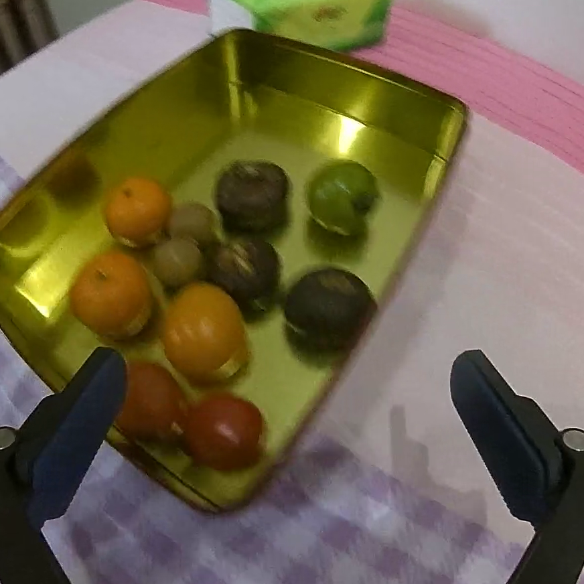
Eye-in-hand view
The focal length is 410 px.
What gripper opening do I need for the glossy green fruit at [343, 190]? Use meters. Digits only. 0.035
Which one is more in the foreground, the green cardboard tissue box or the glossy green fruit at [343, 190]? glossy green fruit
